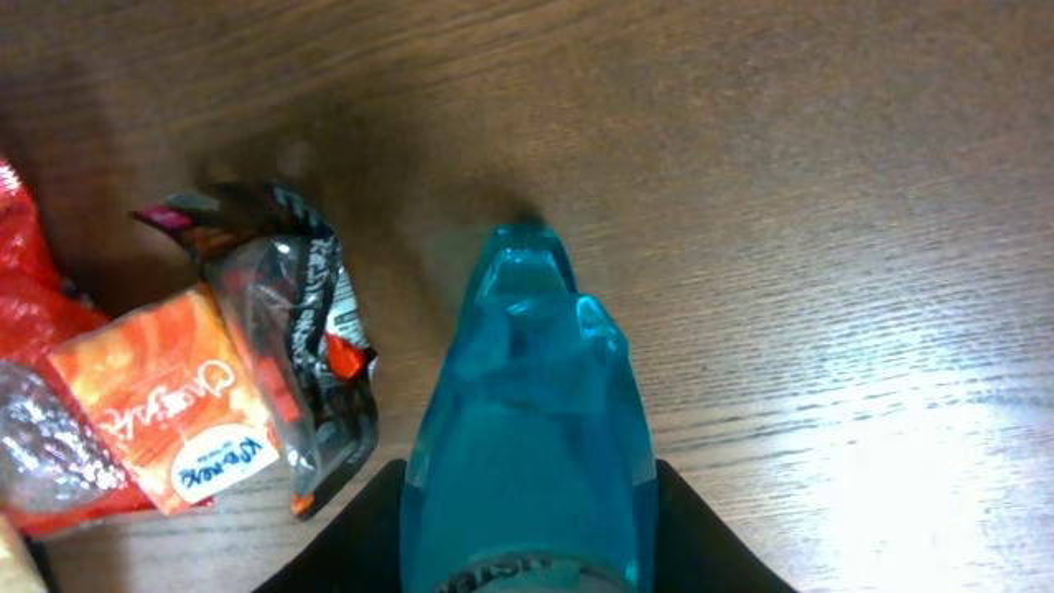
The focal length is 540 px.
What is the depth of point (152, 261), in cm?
21.6
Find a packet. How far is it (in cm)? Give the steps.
Position in the image: (261, 244)
Edge pixels: (214, 187), (361, 463)
Size in pixels = √((361 − 214)² + (463 − 187)²) = 313 px
Physical size ≈ 11.1 cm
Depth = focal length × physical size / size in pixels = 540 × 11.1 / 313 = 19.2 cm
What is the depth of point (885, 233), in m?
0.18
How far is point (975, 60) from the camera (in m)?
0.16
